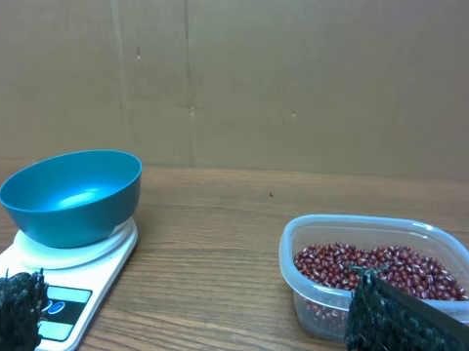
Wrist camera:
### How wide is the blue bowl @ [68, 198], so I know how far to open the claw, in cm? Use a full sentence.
From the image, the width of the blue bowl @ [68, 198] is estimated at 13.9 centimeters.

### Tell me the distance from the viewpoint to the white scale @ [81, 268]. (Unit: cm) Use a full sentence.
The z-distance from the camera to the white scale @ [81, 268] is 35.0 centimeters.

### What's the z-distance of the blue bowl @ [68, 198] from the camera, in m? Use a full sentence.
In this image, the depth of the blue bowl @ [68, 198] is roughly 0.449 meters.

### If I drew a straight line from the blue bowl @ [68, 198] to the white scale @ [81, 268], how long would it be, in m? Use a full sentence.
The distance from the blue bowl @ [68, 198] to the white scale @ [81, 268] is 0.133 meters.

